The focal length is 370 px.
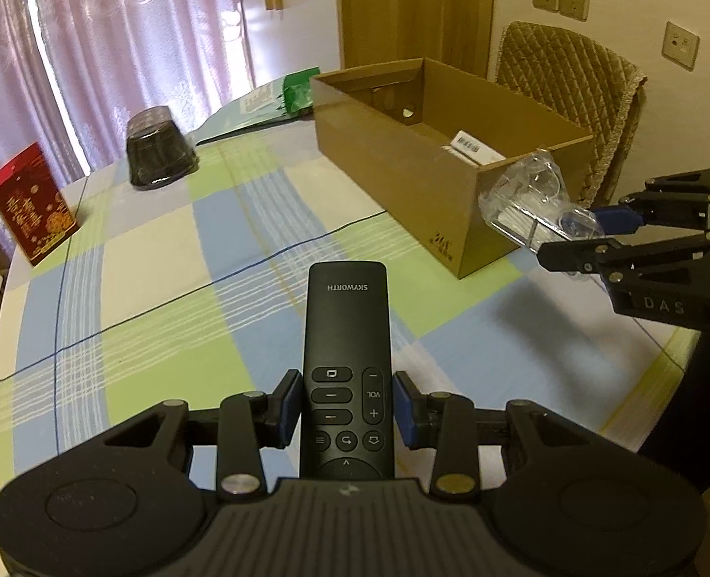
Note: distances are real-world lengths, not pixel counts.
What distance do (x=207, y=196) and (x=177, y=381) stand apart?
296 millimetres

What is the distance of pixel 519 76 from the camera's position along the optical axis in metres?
0.79

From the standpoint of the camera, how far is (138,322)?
1.137 ft

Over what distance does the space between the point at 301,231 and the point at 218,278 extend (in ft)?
0.37

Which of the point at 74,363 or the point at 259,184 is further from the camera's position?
the point at 259,184

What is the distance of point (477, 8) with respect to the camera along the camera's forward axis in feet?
2.51

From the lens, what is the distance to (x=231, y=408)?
9.2cm

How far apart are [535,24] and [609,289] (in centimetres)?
93.7

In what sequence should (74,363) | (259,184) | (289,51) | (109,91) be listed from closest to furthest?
(74,363) < (259,184) < (289,51) < (109,91)

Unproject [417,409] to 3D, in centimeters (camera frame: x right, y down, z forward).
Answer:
(1.9, 3.7, 10.6)

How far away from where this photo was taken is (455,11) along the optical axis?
0.75 m

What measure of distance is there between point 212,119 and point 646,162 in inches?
39.12

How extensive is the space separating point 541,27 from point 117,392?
110.1 cm

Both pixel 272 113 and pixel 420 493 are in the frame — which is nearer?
pixel 420 493

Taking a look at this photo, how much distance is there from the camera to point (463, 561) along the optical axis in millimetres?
41

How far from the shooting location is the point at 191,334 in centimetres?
33.6

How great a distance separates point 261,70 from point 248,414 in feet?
5.10

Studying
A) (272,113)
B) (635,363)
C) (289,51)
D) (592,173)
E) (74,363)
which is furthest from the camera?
(289,51)

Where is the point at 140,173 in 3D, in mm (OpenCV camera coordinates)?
(-349, -188, 505)

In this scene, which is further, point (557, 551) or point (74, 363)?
point (74, 363)

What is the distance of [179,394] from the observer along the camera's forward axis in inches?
11.48

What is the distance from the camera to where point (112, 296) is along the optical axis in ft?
1.22

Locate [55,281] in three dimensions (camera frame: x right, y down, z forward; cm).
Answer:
(-42.2, -1.1, 39.2)
